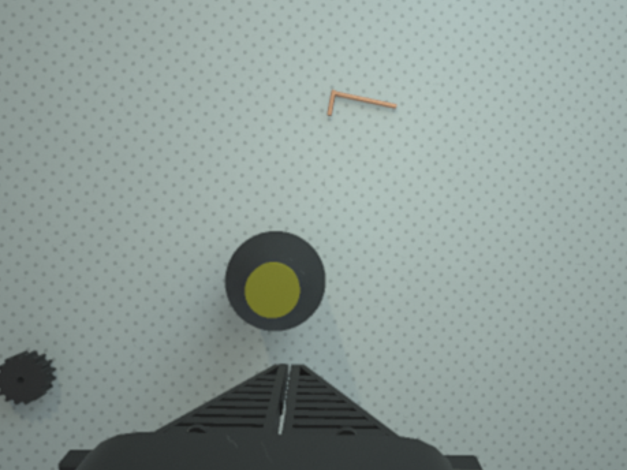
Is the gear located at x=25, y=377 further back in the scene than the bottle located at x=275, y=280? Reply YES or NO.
YES

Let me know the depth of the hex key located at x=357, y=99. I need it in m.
The hex key located at x=357, y=99 sits about 0.414 metres away.

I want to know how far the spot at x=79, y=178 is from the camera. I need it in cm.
Its depth is about 40.5 centimetres.

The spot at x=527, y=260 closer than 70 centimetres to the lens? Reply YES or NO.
YES

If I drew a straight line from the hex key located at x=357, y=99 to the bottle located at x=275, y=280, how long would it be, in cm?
Best guess: 24.1 centimetres.

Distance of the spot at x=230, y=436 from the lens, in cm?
It's roughly 9.2 centimetres from the lens.

